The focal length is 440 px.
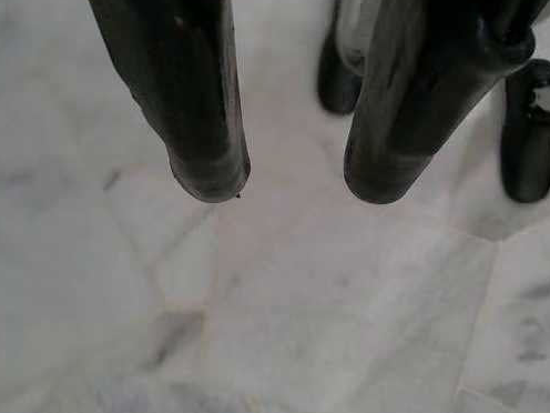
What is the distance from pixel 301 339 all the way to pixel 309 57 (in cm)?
39.2

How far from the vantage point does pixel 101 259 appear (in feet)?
2.068

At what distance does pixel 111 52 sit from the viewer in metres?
0.063

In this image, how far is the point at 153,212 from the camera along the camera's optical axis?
0.624 m

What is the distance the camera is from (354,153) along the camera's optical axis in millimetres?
94

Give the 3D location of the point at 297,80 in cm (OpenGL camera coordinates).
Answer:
(3.1, 17.1, -59.9)

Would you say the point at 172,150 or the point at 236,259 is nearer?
the point at 172,150

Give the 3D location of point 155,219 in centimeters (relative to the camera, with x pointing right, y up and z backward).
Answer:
(-16.8, -1.8, -62.4)

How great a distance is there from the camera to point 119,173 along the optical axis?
625 mm

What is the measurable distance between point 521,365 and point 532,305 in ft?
0.289

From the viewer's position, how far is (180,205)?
0.623 m

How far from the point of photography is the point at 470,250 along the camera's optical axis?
0.602 m

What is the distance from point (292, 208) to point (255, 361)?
225mm

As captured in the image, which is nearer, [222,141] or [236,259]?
[222,141]

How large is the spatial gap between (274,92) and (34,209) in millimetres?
379

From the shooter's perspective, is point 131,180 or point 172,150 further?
point 131,180

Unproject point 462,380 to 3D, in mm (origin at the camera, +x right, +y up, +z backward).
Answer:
(269, -249, -610)

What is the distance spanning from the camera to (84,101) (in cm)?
62.3

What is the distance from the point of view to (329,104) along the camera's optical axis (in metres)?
0.584

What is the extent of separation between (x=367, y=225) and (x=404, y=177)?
0.534 meters

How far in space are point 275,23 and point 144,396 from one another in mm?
556
